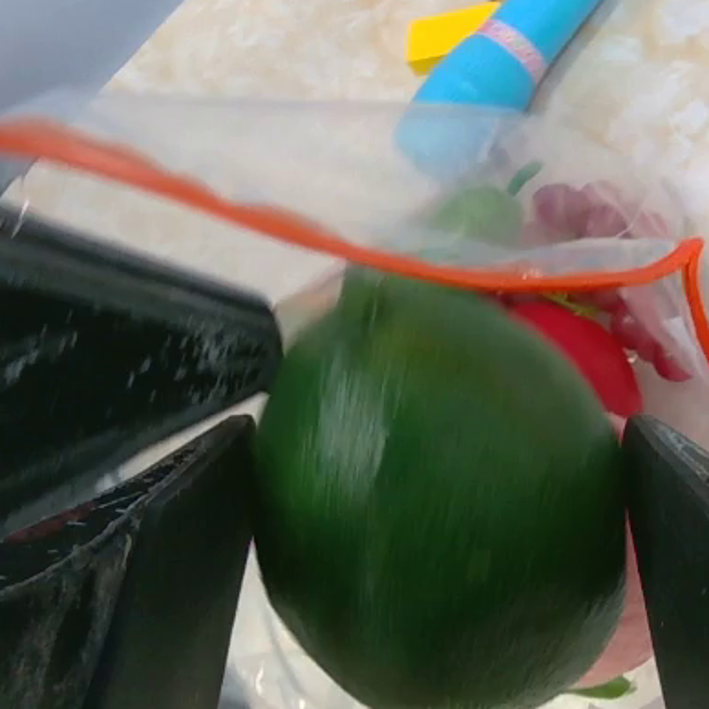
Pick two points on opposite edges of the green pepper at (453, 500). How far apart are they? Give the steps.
Physical span ≈ 6.0 cm
Edge pixels: (258, 500), (622, 500)
Apparent span = 622 - 258 = 364 px
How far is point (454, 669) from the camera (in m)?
0.119
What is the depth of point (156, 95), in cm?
47.1
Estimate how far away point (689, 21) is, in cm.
35.6
